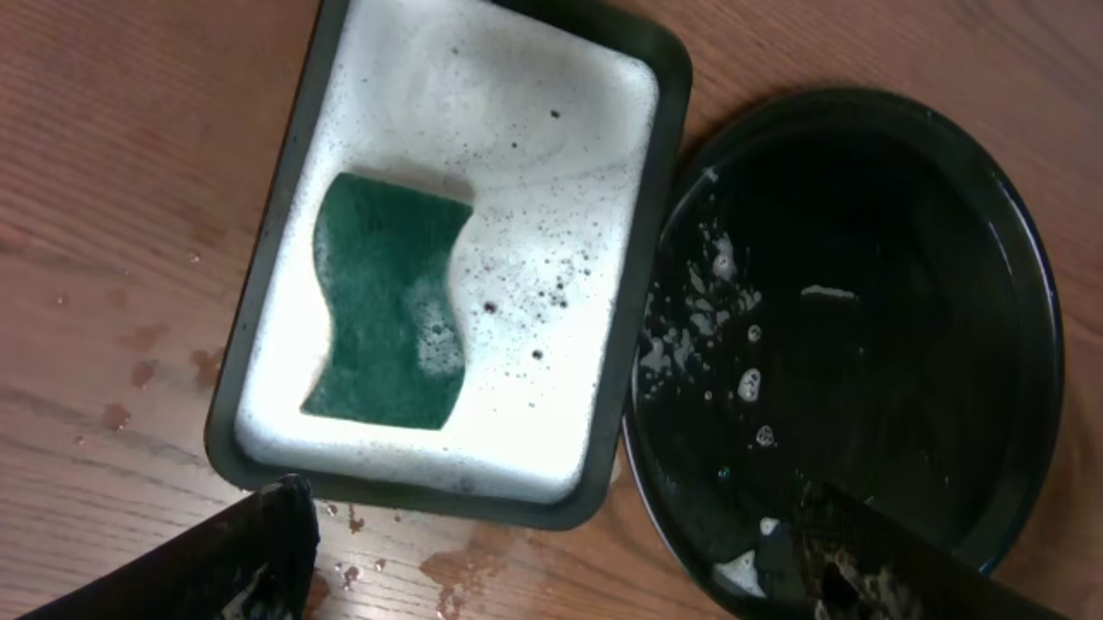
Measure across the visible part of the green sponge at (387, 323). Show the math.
Real size: about 11.2 cm
Endpoints: (381, 422), (396, 187)
Size in the image = sqrt((396 - 381)^2 + (422 - 187)^2) = 235 px
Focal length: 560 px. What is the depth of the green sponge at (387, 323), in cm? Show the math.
Depth = focal length * real size / size in the image = 560 * 11.2 / 235 = 26.7 cm
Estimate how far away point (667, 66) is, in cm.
30.9
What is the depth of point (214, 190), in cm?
27.2
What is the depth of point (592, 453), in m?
0.308
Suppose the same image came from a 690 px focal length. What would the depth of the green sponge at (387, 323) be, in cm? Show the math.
Depth = focal length * real size / size in the image = 690 * 11.2 / 235 = 32.9 cm
